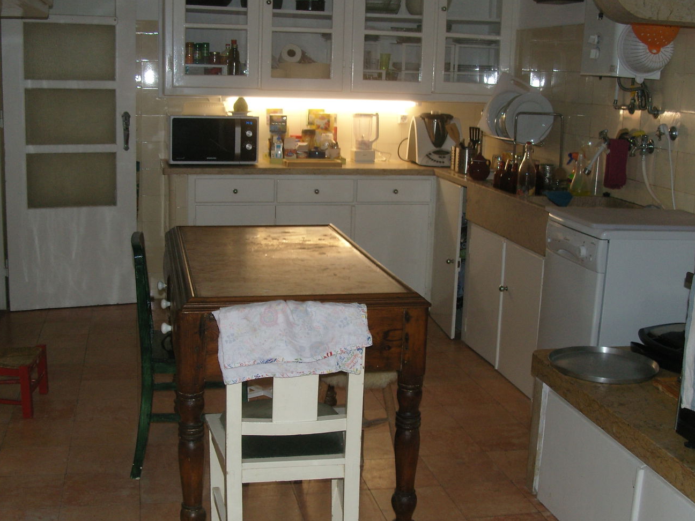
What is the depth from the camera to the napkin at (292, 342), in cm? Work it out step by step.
Opposite edges: (217, 346), (370, 334)
True size parallel to the image plane: about 34.2 cm
Apparent size = sqrt((370 - 217)^2 + (346 - 334)^2) = 153 px
Focal length: about 940 px
Depth = focal length * true size / apparent size = 940 * 34.2 / 153 = 210.1 cm
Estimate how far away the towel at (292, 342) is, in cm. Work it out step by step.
Opposite edges: (218, 345), (370, 333)
True size parallel to the image plane: about 34.1 cm
Apparent size = sqrt((370 - 218)^2 + (345 - 333)^2) = 152 px
Depth = focal length * true size / apparent size = 940 * 34.1 / 152 = 210.9 cm
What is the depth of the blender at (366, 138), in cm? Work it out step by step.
Opposite edges: (366, 113), (366, 163)
True size parallel to the image plane: about 29.7 cm
Apparent size = 163 - 113 = 50 px
Depth = focal length * true size / apparent size = 940 * 29.7 / 50 = 558.4 cm
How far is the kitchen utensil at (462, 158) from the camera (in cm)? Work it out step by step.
Opposite edges: (462, 144), (462, 174)
True size parallel to the image plane: about 16.2 cm
Apparent size = 174 - 144 = 30 px
Depth = focal length * true size / apparent size = 940 * 16.2 / 30 = 507.6 cm
